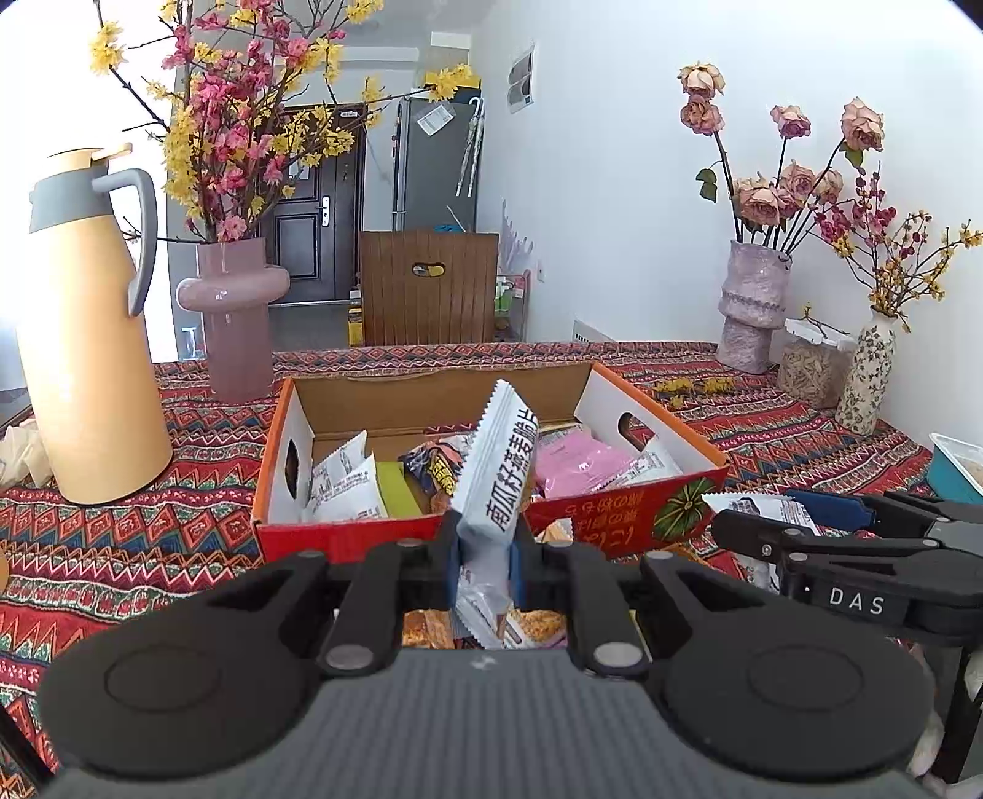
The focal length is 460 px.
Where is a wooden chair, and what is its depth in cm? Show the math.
Location: (429, 289)
Opposite edges: (361, 288), (495, 285)
Span in the image = √((495 - 361)² + (288 - 285)²) = 134 px
Real span ≈ 37.7 cm
Depth = focal length × real span / span in the image = 460 × 37.7 / 134 = 129.4 cm
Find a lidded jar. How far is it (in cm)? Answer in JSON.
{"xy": [812, 363], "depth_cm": 59.7}
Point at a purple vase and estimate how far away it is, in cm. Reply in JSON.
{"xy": [752, 307], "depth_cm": 70.4}
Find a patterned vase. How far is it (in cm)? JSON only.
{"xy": [865, 375], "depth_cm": 50.5}
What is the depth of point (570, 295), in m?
1.776
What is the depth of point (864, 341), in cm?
50.2
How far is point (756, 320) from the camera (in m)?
0.706
